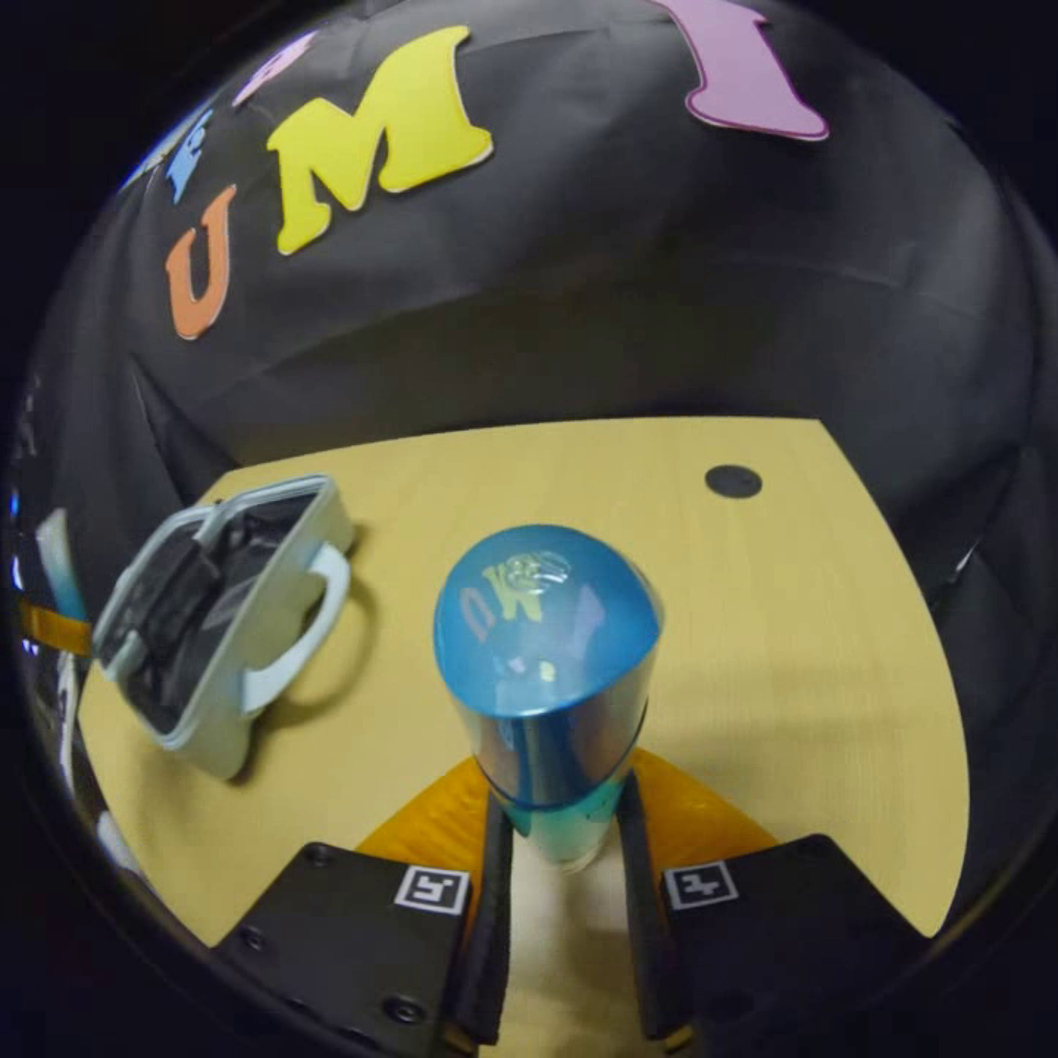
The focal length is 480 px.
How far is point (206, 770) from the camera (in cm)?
24.5
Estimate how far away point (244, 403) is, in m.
0.628
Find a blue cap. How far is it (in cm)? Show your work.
Pixel: (545, 619)
Edges: (455, 700), (660, 614)
Apparent size = sqrt((660 - 455)^2 + (700 - 614)^2) = 222 px
True size: about 3.3 cm
Distance = focal length * true size / apparent size = 480 * 3.3 / 222 = 7.1 cm
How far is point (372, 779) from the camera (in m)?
0.270
